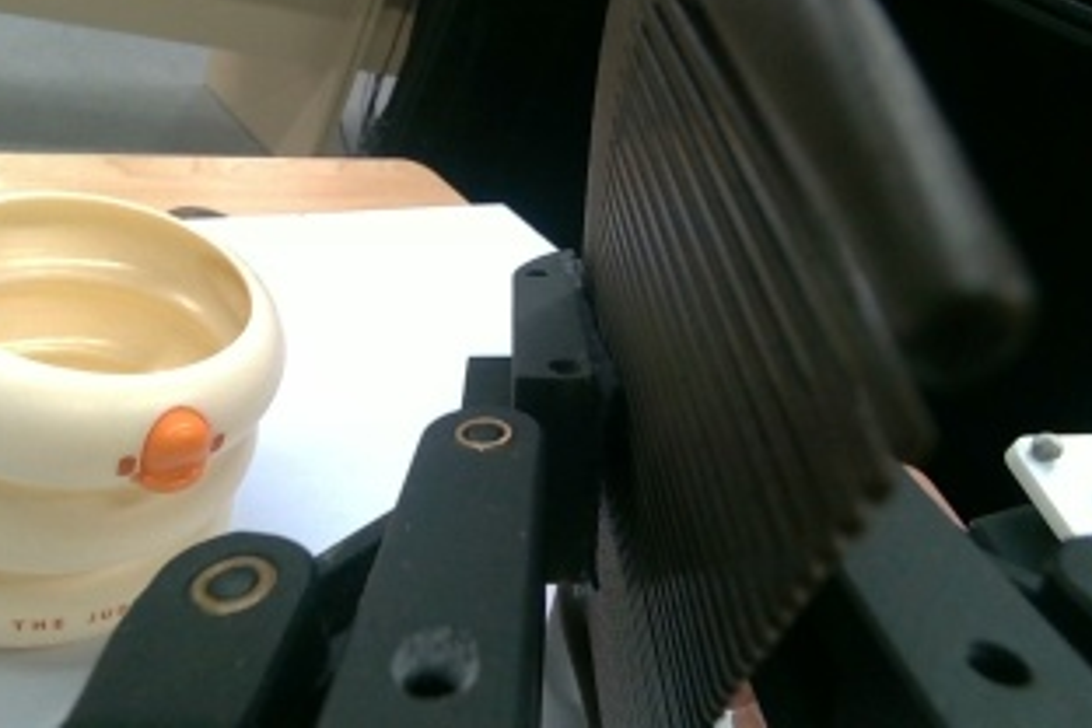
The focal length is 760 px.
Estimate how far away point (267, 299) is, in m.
0.224
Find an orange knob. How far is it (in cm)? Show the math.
Position in the image: (176, 442)
Edge pixels: (163, 490), (189, 410)
Apparent size = √((189 - 163)² + (490 - 410)²) = 84 px
Physical size ≈ 2.1 cm
Depth = focal length × physical size / apparent size = 760 × 2.1 / 84 = 19.0 cm
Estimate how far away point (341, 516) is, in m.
0.298
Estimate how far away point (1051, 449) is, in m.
0.154
